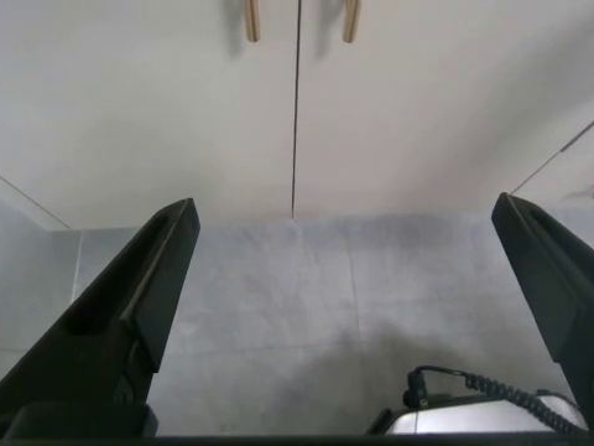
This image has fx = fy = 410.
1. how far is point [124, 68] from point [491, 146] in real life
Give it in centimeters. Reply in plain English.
The actual distance between point [491, 146] and point [124, 68] is close to 48.5 centimetres.
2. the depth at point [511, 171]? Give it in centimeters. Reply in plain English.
The camera depth at point [511, 171] is 65.2 centimetres.
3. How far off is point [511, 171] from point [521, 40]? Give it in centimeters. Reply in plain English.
Point [521, 40] and point [511, 171] sit about 30.5 centimetres from each other.
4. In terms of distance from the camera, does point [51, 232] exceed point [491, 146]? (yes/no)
yes
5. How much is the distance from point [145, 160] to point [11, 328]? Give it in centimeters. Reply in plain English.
The straight-line distance between point [145, 160] and point [11, 328] is 33.3 centimetres.
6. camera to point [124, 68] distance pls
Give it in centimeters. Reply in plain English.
The range from the camera to point [124, 68] is 39.6 centimetres.
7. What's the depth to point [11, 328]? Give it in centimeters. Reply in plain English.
Point [11, 328] sits 60.9 centimetres from the camera.
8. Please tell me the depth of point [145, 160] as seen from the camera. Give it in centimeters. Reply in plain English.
From the lens, point [145, 160] is about 54.0 centimetres away.
